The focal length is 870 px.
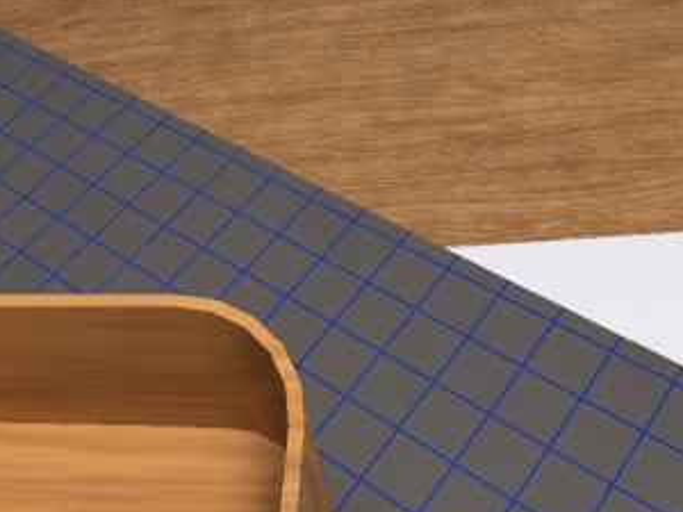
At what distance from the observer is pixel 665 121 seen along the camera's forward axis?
1.190m

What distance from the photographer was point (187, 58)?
1363 mm

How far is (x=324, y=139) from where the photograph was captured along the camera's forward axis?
1227 millimetres

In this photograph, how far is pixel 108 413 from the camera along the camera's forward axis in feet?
0.970

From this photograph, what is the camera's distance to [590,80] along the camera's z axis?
1.249 meters
